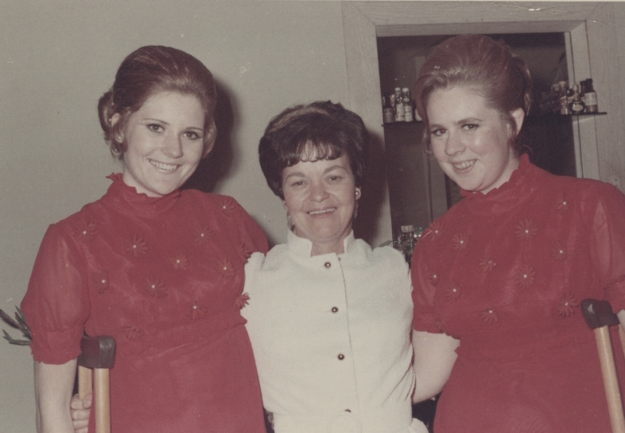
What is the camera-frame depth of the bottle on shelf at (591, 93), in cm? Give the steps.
Opposite edges: (588, 78), (591, 113)
True span across the line of sight ≈ 19.2 cm
Span in the image = √((591 - 588)² + (113 - 78)²) = 35 px
Focal length ≈ 590 px
Depth = focal length × true span / span in the image = 590 × 19.2 / 35 = 323.7 cm
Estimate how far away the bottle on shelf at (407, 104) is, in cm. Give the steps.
Opposite edges: (405, 87), (410, 121)
True span across the line of sight ≈ 19.7 cm
Span in the image = √((410 - 405)² + (121 - 87)²) = 34 px
Depth = focal length × true span / span in the image = 590 × 19.7 / 34 = 341.9 cm
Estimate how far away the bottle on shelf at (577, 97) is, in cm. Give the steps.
Opposite edges: (573, 85), (578, 114)
True span across the line of sight ≈ 16.8 cm
Span in the image = √((578 - 573)² + (114 - 85)²) = 29 px
Depth = focal length × true span / span in the image = 590 × 16.8 / 29 = 341.8 cm
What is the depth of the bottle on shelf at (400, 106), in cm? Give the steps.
Opposite edges: (399, 87), (400, 121)
True span across the line of sight ≈ 19.1 cm
Span in the image = √((400 - 399)² + (121 - 87)²) = 34 px
Depth = focal length × true span / span in the image = 590 × 19.1 / 34 = 331.4 cm
